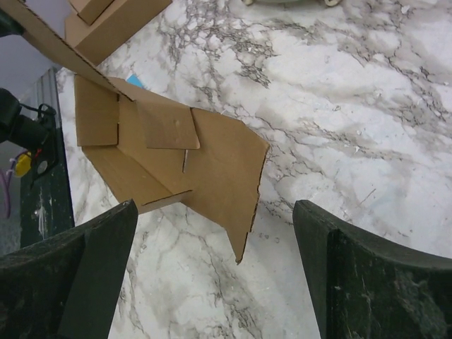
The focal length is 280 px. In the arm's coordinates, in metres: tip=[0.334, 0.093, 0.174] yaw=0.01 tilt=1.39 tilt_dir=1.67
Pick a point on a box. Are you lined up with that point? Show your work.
Box: at (135, 133)
Going straight down, the gripper lands at: (244, 225)
Offset right in the image ~ -0.144 m
Offset up in the image ~ 0.138 m
Image right, in the arm's axes = (cos(yaw), sin(yaw)) = (cos(0.01), sin(0.01)) = (1.000, 0.010)
Image up, in the arm's axes = (-sin(yaw), cos(yaw)) = (-0.010, 1.000)
Move = offset right * image right + offset up * image up = -0.144 * (1.000, 0.010) + 0.138 * (-0.010, 1.000) = (-0.145, 0.137) m
Goal = tip + move = (0.334, 0.093) + (-0.145, 0.137) = (0.189, 0.230) m
Distance to move = sqrt((-0.145)**2 + 0.137**2) = 0.199 m
Lined up (within 0.02 m)? 0.199 >= 0.02, so no
